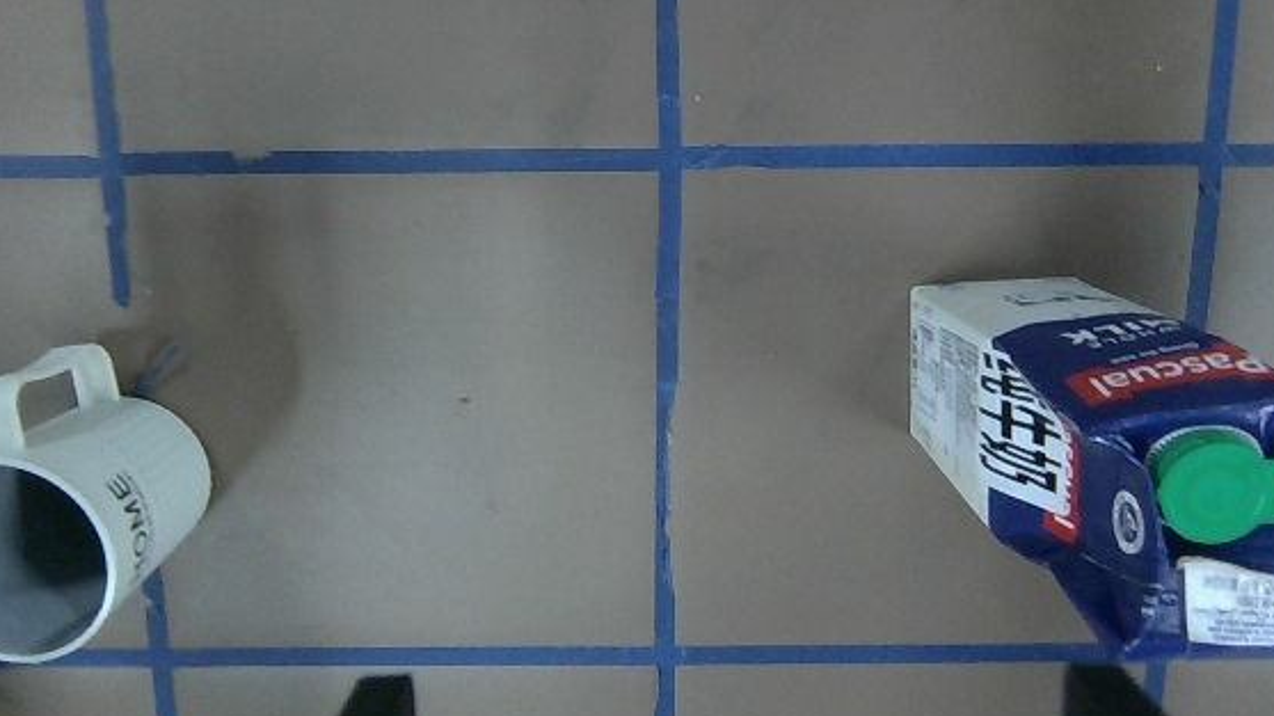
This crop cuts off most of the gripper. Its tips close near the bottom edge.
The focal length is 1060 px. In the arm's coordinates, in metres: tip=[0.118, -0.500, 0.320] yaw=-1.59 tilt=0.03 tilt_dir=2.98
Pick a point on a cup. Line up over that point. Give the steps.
Cup: pixel (51, 524)
Going straight down, the gripper lands at: (685, 333)
Offset right in the picture: about -0.286 m
Offset up in the picture: about -0.077 m
Picture right, in the arm's axes = (cos(yaw), sin(yaw)) = (cos(-1.59), sin(-1.59)) = (-0.019, -1.000)
Picture up, in the arm's axes = (-sin(yaw), cos(yaw)) = (1.000, -0.019)
Move = offset right * picture right + offset up * picture up = -0.286 * (-0.019, -1.000) + (-0.077) * (1.000, -0.019) = (-0.072, 0.287) m
Target = tip + move = (0.118, -0.500) + (-0.072, 0.287) = (0.046, -0.213) m
Distance to move = sqrt((-0.072)^2 + 0.287^2) = 0.296 m
Lined up already (within 0.02 m)? 0.296 >= 0.02, so no
